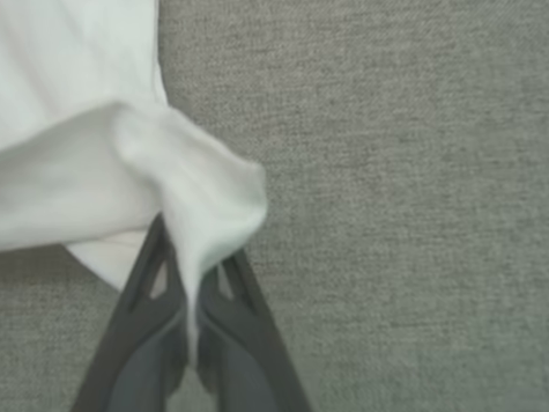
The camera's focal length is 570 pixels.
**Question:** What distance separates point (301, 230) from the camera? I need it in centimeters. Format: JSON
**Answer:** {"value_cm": 13.2}

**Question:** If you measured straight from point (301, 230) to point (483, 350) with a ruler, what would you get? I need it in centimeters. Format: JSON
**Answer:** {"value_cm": 4.3}

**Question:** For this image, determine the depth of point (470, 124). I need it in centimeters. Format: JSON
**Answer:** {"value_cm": 13.7}

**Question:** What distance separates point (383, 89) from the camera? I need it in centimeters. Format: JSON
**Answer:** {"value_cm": 13.9}

